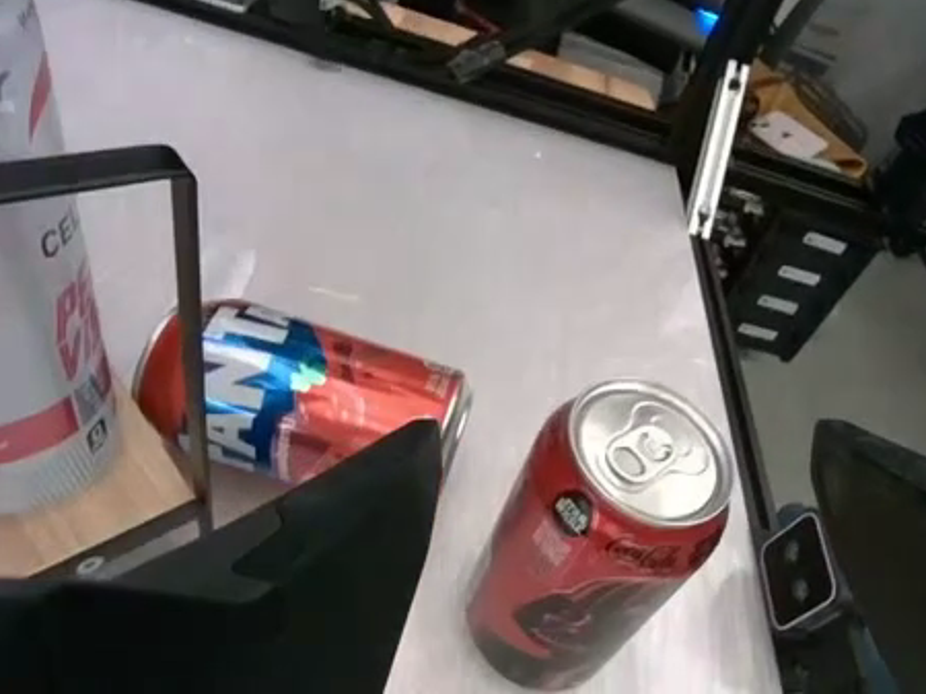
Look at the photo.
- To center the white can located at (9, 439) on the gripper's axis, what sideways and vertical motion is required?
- left 160 millimeters, then down 34 millimeters
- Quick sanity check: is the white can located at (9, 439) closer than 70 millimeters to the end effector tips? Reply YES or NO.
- NO
